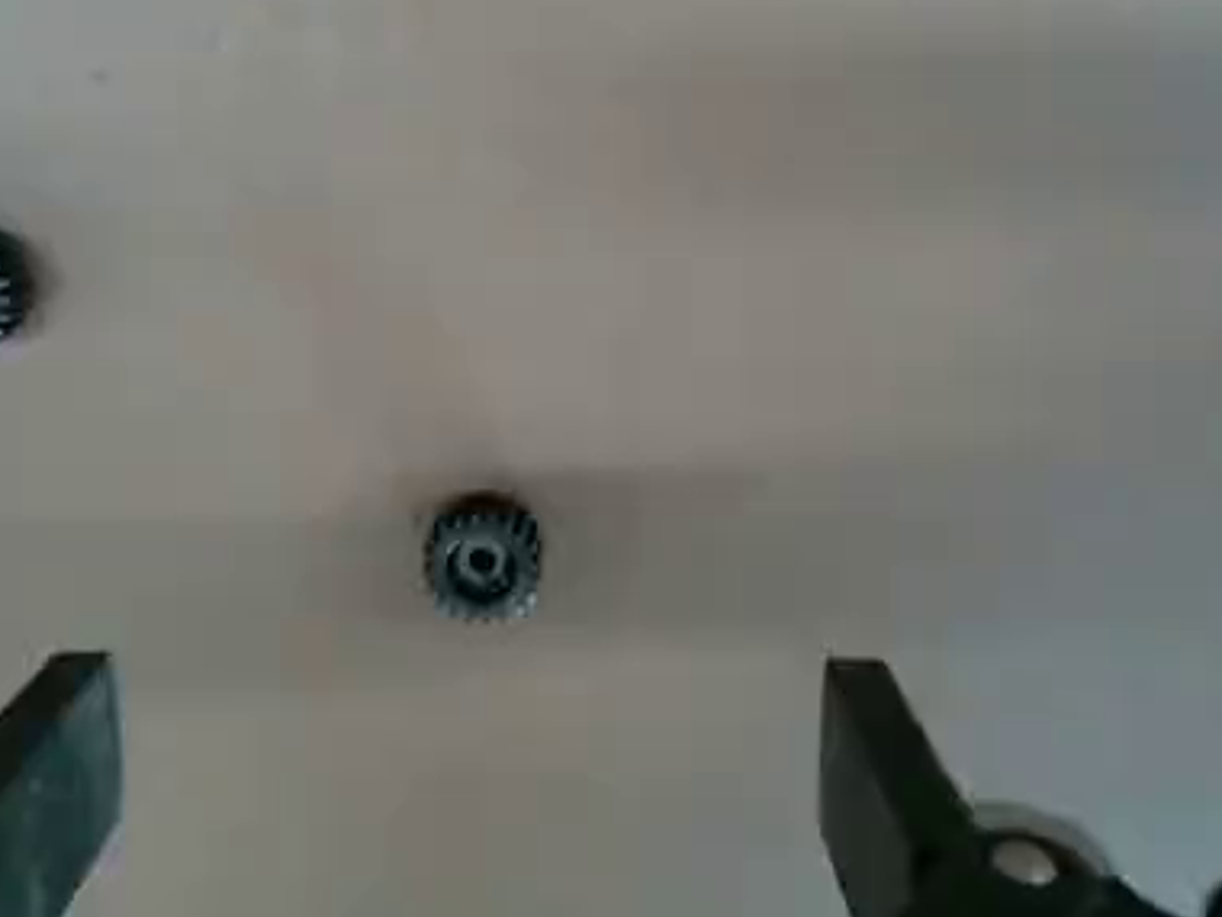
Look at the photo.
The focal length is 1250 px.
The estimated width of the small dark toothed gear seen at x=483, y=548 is 0.021 metres.
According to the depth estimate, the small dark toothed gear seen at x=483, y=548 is 0.230 metres from the camera.
